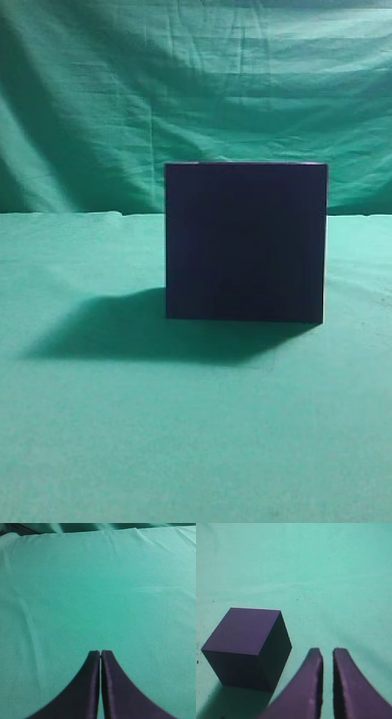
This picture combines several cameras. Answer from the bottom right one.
- Based on the wrist camera, what up or down move of the end effector aligns it with the cube block at 247,649? I need it in centimetres. Positive means up.
= -6.7
- Would the gripper still be short of the cube block at 247,649 after advancing 21 centimetres in the direction it points? Write 1 for yes and 0 for no.
= 0
- quick check: the cube block at 247,649 left or right of the tool tip
= left
